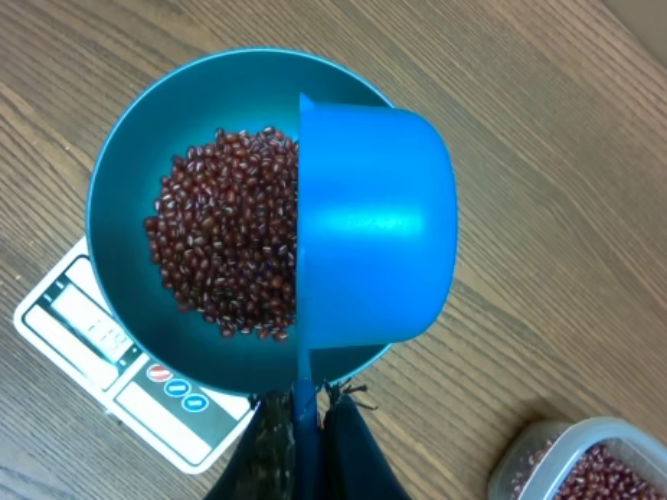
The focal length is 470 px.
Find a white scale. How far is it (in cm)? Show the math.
Location: (189, 420)
Opposite edges: (44, 278), (220, 452)
Size in pixels = √((220 − 44)² + (452 − 278)²) = 247 px
Actual size ≈ 15.1 cm
Depth = focal length × actual size / size in pixels = 470 × 15.1 / 247 = 28.7 cm
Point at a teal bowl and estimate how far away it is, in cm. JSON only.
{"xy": [231, 91], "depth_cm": 24.7}
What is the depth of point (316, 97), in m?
0.252
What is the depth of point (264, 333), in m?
0.272
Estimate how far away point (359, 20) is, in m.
0.345
